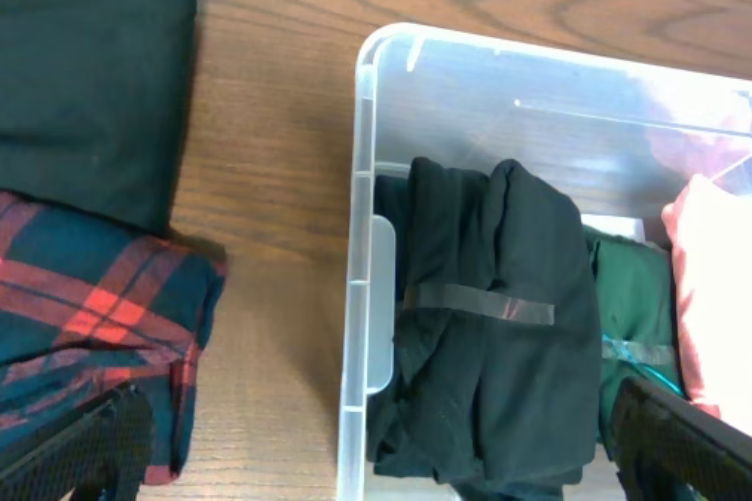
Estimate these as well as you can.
Camera's-eye view: which sideways move, left or right, would carry the gripper clear of the plaid? -> right
If someone wants the gripper to back off from the plaid, which way, left or right, should they move it in the camera's view? -> right
